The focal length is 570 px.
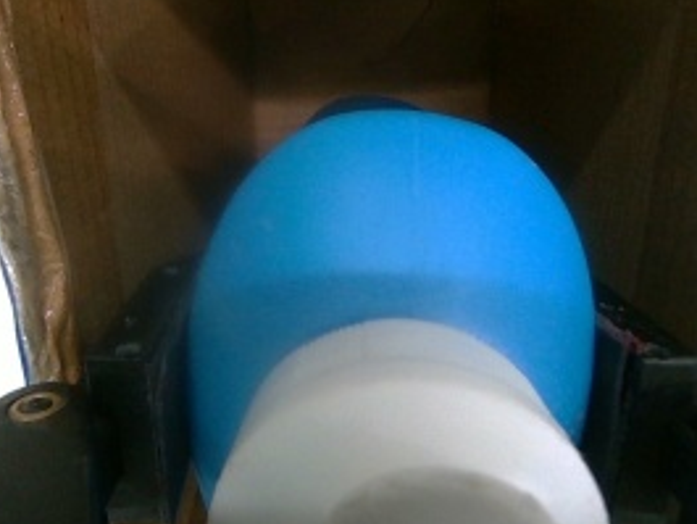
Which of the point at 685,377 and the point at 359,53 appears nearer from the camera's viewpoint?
the point at 685,377

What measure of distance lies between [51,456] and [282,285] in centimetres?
3.2

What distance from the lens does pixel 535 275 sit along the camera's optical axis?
0.077 meters

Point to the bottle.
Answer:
(393, 325)

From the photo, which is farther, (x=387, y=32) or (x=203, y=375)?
(x=387, y=32)

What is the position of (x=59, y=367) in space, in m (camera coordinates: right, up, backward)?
(-0.038, -0.014, -0.073)

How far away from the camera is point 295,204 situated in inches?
2.96

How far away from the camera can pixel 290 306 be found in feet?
0.236

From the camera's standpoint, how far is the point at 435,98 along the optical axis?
0.252 metres

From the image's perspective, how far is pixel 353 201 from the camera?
7.4cm

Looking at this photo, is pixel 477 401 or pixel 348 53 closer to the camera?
pixel 477 401

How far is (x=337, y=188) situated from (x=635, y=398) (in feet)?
0.154

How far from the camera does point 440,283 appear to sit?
7.2 cm

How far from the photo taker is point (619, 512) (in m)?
0.080

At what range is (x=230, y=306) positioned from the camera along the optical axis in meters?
0.076

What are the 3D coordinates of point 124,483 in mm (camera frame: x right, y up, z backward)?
(-29, -29, -73)

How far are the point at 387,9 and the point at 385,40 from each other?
13mm
